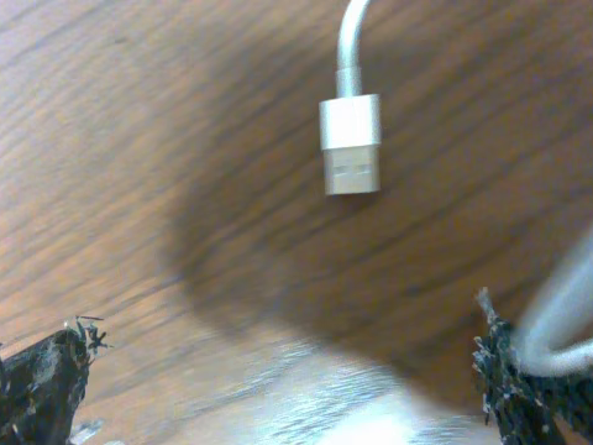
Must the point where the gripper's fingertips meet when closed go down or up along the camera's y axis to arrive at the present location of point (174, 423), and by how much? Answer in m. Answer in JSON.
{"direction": "down", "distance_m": 0.030}

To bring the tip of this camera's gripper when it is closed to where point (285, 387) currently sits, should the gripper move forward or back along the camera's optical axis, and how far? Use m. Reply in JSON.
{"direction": "forward", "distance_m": 0.021}

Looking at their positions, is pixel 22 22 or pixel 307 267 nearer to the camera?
pixel 307 267

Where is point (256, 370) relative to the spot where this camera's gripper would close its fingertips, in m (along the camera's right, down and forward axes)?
(-0.005, 0.010, 0.024)

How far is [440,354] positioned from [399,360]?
1.0 cm

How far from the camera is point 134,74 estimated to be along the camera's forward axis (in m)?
0.135

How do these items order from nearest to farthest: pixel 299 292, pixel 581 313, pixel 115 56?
1. pixel 581 313
2. pixel 299 292
3. pixel 115 56

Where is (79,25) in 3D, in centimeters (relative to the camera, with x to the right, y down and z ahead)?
(-8.1, -7.4, 14.4)

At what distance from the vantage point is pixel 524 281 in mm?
99

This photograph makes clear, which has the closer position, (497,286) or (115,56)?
(497,286)

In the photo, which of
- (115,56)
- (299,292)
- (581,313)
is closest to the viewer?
(581,313)

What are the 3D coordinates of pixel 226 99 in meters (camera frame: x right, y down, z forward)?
(-0.022, -0.039, 0.125)

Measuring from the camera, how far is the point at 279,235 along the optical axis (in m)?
0.118

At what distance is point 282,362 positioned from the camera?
0.116 metres

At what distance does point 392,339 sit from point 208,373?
5.7cm

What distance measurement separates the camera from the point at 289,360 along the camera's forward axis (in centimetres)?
11.6

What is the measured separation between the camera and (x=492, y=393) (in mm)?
84

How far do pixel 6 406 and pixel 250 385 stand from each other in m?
0.066

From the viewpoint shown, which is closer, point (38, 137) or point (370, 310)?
point (370, 310)

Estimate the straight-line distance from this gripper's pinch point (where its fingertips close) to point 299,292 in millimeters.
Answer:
27

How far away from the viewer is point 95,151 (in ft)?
0.458

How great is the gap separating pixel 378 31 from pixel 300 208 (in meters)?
0.053

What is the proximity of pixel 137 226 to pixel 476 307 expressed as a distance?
4.14 inches

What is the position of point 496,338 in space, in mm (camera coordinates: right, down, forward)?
(47, 28, 98)

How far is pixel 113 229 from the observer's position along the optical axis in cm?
13.7

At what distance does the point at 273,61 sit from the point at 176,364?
0.100m

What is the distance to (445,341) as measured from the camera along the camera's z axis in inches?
4.09
